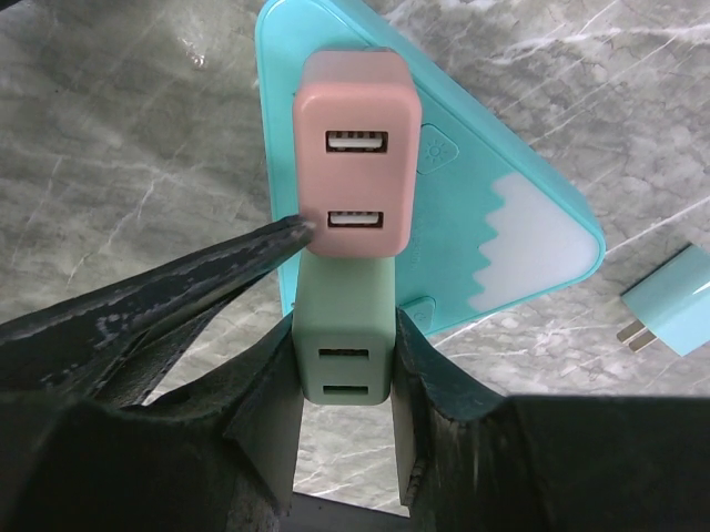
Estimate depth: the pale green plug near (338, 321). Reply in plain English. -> 109 mm from the camera.
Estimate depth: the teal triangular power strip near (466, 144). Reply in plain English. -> 132 mm from the camera.
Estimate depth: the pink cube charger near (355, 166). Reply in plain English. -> 91 mm from the camera.
